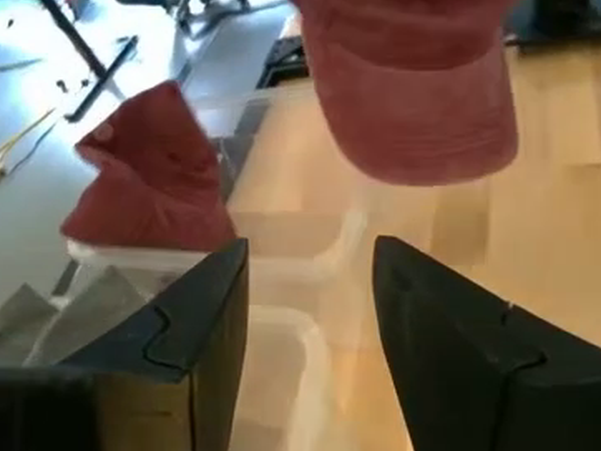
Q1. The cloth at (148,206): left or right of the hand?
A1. left

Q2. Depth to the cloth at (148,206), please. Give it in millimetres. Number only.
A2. 429

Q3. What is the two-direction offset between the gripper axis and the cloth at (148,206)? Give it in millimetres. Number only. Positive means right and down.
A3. (-104, 117)

